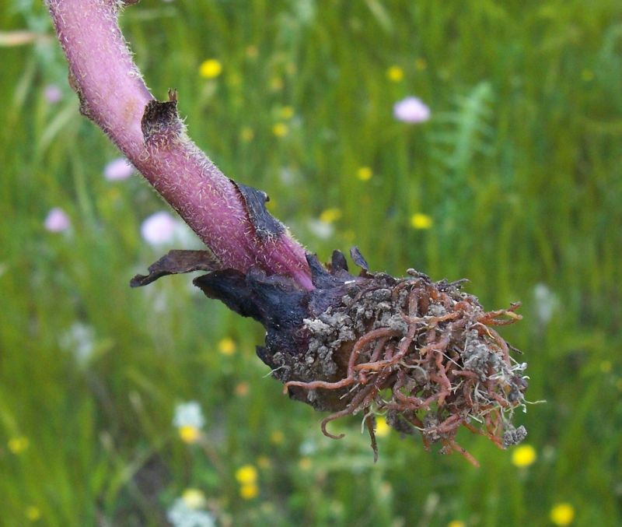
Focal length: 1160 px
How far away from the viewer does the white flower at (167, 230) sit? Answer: Approximately 421 millimetres.
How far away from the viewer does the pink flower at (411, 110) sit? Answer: Approximately 451 millimetres.
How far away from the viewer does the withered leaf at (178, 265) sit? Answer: Approximately 175 millimetres.
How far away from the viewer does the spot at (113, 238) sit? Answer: Approximately 446 millimetres.
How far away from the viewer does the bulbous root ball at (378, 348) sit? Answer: Approximately 170 millimetres.
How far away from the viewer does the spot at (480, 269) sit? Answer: Approximately 415 millimetres.
